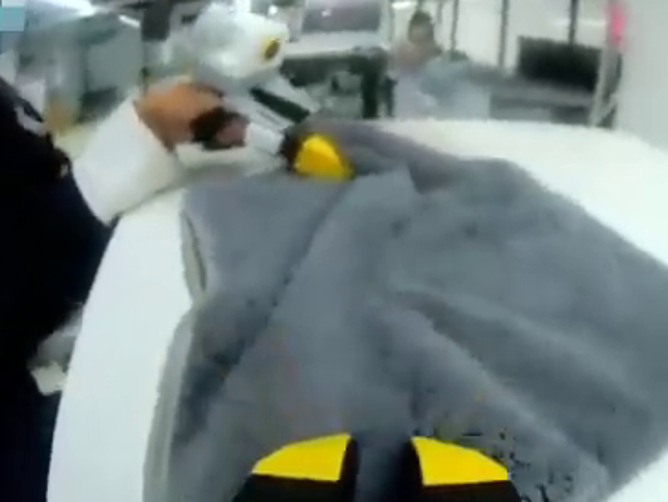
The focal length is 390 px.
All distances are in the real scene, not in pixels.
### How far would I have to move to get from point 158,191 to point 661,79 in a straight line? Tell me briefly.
Straight-line distance, point 158,191 to point 661,79: 290.2cm.

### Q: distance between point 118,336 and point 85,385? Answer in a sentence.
Measured in 3D, the distance from point 118,336 to point 85,385 is 3.7cm.

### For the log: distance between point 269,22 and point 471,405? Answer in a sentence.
Taking depth into account, point 269,22 and point 471,405 are 32.2cm apart.

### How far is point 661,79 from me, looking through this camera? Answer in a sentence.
The camera is separated from point 661,79 by 170.2cm.

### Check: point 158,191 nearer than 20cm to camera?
no

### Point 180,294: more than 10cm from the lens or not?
yes

